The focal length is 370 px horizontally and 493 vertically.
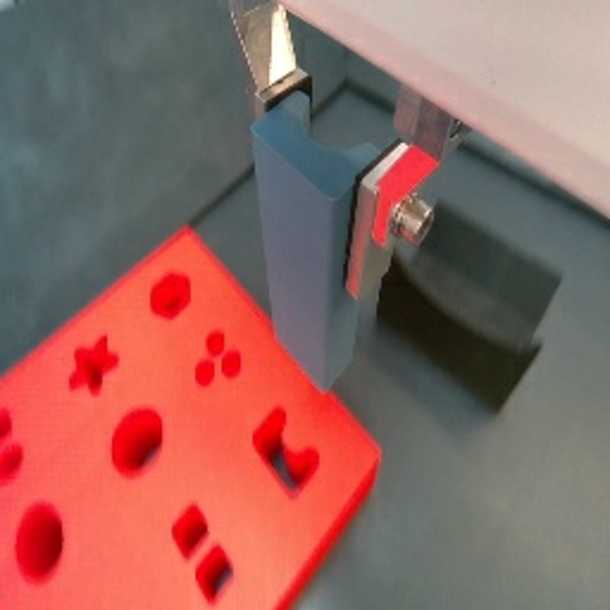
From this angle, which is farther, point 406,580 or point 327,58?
point 327,58

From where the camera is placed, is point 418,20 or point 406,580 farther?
point 406,580

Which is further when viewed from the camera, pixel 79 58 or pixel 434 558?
pixel 79 58

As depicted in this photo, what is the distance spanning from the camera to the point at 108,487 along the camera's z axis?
240 millimetres

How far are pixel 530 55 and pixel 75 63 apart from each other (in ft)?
1.352

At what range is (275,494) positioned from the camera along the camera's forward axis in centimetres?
23.4

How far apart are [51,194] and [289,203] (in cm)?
31.8

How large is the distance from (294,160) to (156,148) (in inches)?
12.84

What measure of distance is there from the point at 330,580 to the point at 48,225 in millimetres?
333

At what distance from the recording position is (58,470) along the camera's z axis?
0.811ft

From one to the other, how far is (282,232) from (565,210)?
15.84 inches

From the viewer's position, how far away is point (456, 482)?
280 mm

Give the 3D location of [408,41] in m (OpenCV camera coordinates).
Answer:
(0.022, -0.040, 0.075)

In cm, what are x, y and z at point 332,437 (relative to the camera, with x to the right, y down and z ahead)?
(2.3, 6.5, 24.9)

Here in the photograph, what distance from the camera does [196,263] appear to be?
32.6 cm

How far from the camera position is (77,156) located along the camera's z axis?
1.162 ft

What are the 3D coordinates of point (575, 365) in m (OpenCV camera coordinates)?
(0.239, 0.038, 0.318)

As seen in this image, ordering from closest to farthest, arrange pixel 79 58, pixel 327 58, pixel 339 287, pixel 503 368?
1. pixel 339 287
2. pixel 503 368
3. pixel 79 58
4. pixel 327 58

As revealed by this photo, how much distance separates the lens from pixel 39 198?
33.9cm

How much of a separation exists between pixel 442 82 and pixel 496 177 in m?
0.421

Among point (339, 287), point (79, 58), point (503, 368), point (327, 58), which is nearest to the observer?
point (339, 287)

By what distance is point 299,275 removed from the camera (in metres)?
0.146

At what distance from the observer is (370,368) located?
0.328m
